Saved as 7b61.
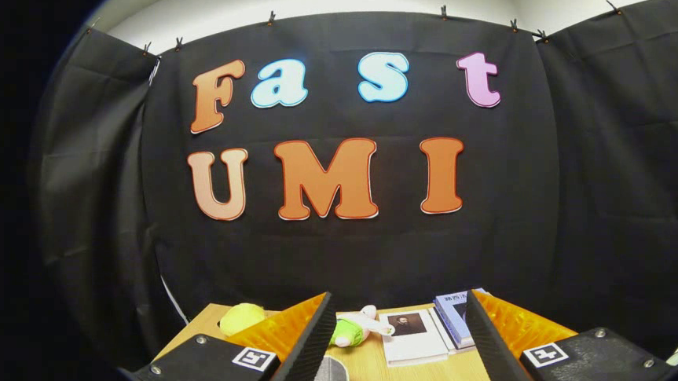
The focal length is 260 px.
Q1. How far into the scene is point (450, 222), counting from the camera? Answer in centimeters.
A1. approx. 87.0 centimeters

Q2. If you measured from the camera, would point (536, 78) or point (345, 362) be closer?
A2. point (345, 362)

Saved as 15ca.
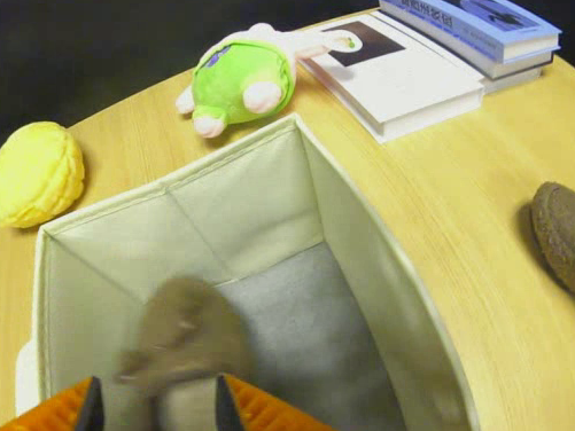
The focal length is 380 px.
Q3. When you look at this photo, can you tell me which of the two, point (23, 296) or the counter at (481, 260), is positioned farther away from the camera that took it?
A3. point (23, 296)

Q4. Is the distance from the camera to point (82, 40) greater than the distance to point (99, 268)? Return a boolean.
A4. true

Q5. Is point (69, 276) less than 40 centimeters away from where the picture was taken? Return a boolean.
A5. true

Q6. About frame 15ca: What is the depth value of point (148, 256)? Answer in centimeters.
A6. approx. 26.3 centimeters

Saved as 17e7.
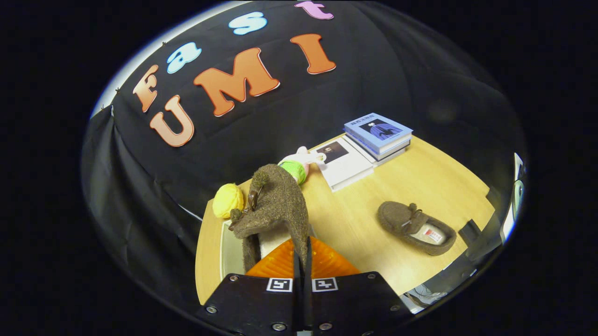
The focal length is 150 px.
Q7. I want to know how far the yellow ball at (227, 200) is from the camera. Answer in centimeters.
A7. approx. 54.1 centimeters

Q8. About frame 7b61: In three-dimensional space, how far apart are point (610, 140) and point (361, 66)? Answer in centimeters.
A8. approx. 103.5 centimeters

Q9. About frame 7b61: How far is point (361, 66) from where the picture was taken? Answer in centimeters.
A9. approx. 87.7 centimeters

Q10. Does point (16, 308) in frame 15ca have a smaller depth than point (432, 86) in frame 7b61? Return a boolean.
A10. true

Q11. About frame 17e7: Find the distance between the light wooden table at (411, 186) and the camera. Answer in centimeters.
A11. approx. 37.6 centimeters

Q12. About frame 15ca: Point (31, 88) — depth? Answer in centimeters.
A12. approx. 56.7 centimeters

